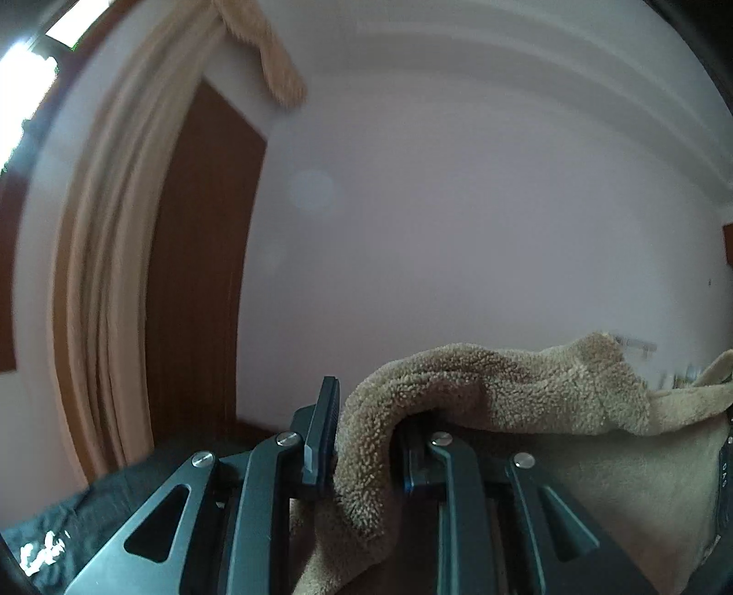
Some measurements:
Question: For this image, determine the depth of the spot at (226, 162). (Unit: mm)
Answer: I'd say 1302 millimetres.

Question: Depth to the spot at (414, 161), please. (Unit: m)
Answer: 1.55 metres from the camera.

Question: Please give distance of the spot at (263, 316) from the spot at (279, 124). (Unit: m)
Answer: That's roughly 1.43 metres.

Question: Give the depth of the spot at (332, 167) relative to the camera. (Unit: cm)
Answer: It's roughly 164 centimetres from the lens.

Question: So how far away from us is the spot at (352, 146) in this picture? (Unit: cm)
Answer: Around 161 centimetres.

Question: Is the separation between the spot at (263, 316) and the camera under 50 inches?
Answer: No

